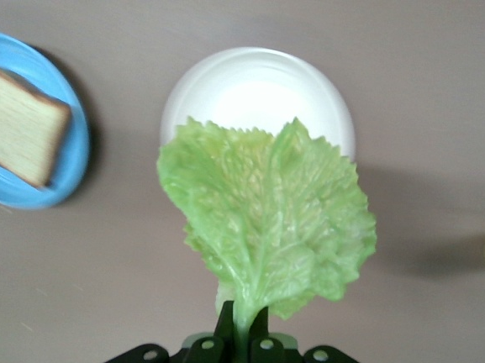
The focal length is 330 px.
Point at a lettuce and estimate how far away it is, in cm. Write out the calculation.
Position in the image: (280, 224)
Edge pixels: (205, 263), (370, 212)
Span in the image = √((370 − 205)² + (263 − 212)²) = 173 px
Physical span ≈ 7.4 cm
Depth = focal length × physical span ÷ span in the image = 330 × 7.4 ÷ 173 = 14.1 cm
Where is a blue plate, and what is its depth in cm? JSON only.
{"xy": [18, 58], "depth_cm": 35.7}
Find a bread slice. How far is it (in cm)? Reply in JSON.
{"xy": [34, 119], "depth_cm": 37.0}
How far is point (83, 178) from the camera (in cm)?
41.8
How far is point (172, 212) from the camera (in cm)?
41.6
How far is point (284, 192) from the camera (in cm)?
13.5
